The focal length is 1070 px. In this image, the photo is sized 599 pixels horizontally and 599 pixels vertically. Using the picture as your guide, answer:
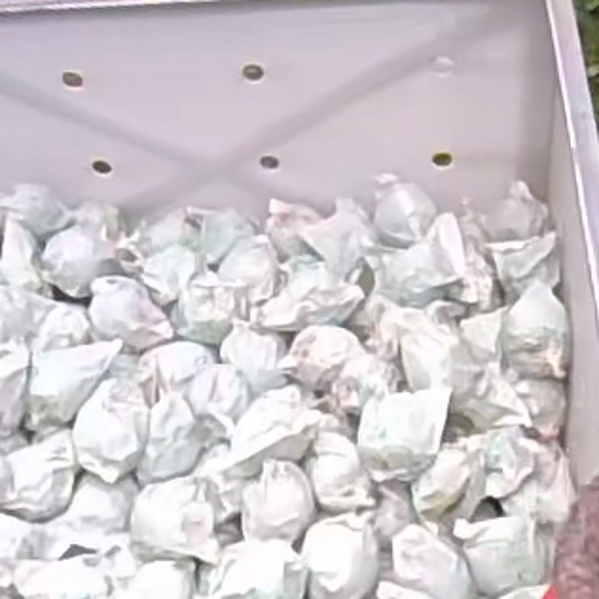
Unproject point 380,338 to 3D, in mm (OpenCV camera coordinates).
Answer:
(110, 53, 1458)

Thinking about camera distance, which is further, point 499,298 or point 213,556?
point 499,298

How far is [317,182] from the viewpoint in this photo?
161.7 cm

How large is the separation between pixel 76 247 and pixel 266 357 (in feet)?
1.082

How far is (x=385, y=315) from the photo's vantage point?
1471mm

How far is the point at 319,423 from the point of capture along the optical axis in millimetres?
1386

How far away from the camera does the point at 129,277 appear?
1.546 meters

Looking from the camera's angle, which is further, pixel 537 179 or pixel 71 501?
pixel 537 179

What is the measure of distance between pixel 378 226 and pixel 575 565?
3.649 feet

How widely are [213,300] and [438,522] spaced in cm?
45.0

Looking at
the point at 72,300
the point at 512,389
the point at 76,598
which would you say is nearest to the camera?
the point at 76,598

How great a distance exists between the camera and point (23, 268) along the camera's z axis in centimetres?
154.5

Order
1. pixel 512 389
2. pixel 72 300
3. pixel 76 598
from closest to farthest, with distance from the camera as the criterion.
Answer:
pixel 76 598
pixel 512 389
pixel 72 300

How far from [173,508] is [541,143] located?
28.23 inches

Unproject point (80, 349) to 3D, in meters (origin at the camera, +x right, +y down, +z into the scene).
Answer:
(-0.303, 0.070, 1.486)

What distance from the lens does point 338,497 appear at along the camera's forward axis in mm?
1350

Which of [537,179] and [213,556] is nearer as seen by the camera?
[213,556]

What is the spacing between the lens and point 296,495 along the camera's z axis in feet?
4.360

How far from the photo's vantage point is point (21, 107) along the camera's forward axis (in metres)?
1.598

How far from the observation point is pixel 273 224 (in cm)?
163.1

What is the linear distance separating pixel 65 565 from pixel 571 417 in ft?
2.245

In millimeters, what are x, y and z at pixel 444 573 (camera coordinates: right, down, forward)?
(169, 319, 1240)

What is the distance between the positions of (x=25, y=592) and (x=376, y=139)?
79.6cm
